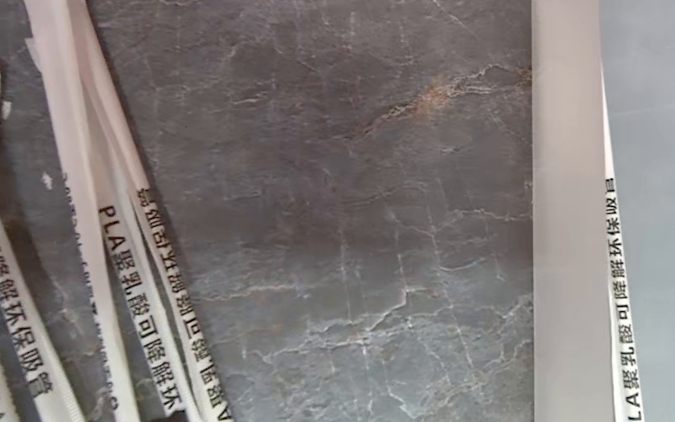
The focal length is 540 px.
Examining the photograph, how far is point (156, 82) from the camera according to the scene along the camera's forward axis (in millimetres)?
216

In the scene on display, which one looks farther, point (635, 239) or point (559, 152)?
point (635, 239)

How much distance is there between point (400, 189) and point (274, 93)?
2.39 inches

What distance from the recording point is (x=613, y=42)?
0.708ft

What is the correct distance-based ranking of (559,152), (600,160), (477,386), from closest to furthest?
(600,160)
(559,152)
(477,386)

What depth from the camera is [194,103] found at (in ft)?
0.707

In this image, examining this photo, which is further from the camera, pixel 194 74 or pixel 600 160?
pixel 194 74

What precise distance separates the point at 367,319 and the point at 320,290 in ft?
0.067

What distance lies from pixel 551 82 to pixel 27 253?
19.5 centimetres

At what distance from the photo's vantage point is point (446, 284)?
0.209 m

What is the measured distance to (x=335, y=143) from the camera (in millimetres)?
214

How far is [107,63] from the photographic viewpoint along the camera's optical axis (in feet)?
0.710

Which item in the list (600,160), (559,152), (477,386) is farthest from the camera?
(477,386)

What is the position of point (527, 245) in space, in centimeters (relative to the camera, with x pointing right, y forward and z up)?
(7.6, 21.0, -1.3)

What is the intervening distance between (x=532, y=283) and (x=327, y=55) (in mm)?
118

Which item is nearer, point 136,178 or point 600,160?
point 600,160

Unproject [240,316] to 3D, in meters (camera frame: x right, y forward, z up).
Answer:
(-0.033, 0.209, -0.034)

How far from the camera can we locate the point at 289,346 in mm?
208

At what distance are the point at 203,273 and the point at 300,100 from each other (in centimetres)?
6.9

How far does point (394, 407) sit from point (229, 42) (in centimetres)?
14.4

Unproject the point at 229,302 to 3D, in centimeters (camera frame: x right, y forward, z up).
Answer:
(-3.7, 20.9, -2.9)

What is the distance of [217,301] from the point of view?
21.0 cm

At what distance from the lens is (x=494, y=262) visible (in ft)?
0.688
